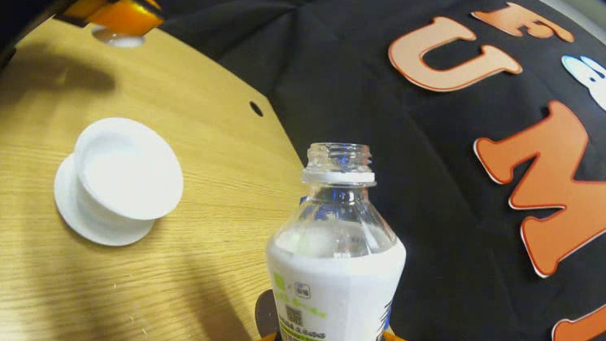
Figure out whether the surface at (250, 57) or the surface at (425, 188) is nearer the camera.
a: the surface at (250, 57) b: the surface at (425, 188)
b
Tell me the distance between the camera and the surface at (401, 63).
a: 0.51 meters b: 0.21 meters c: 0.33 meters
a
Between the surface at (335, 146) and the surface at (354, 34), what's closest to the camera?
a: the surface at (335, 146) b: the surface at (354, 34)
a
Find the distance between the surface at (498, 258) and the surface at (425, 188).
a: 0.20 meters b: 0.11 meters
a
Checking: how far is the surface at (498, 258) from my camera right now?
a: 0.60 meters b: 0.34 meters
b
